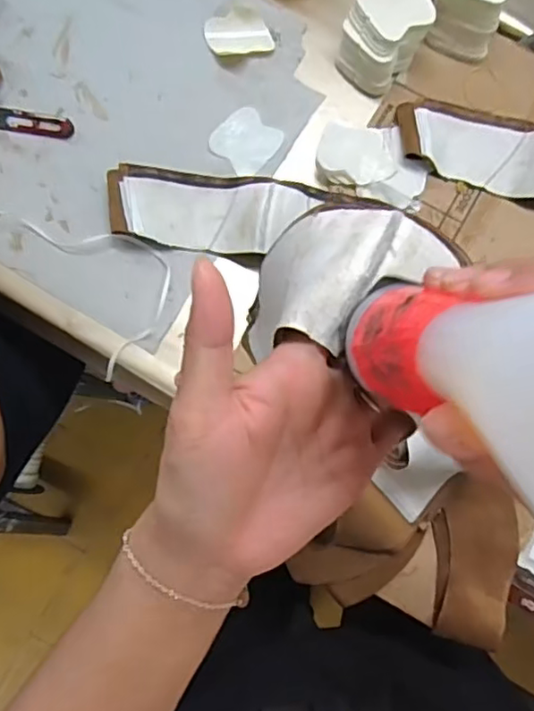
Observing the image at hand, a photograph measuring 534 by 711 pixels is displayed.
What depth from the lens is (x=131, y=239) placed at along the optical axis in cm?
63.8

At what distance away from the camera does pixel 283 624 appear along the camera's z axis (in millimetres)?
486

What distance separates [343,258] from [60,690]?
0.231 metres

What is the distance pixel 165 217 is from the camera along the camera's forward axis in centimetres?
62.9

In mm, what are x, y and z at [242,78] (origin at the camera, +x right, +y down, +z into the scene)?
(-26, -300, 677)

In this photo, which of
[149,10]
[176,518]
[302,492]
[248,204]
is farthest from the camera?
[149,10]

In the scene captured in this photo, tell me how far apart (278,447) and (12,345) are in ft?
1.944

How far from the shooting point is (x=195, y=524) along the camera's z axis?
0.227m

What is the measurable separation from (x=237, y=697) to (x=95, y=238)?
1.496ft

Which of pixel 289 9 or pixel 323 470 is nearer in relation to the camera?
pixel 323 470

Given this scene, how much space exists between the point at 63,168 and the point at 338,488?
1.762ft

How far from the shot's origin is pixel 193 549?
0.770ft

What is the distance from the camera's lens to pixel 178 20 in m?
0.685

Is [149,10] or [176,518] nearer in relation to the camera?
[176,518]

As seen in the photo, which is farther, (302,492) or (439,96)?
(439,96)

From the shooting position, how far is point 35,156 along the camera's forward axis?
0.663 meters

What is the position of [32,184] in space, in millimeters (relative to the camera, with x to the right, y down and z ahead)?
(-245, -179, 655)

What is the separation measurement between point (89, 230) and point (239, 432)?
487mm

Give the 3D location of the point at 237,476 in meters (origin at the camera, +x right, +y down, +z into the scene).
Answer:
(-0.011, 0.046, 0.228)

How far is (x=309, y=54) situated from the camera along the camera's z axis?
0.681 metres

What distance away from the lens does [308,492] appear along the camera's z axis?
0.252m

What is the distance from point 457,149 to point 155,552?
1.818 feet

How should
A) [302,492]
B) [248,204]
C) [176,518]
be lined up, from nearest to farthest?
[176,518], [302,492], [248,204]
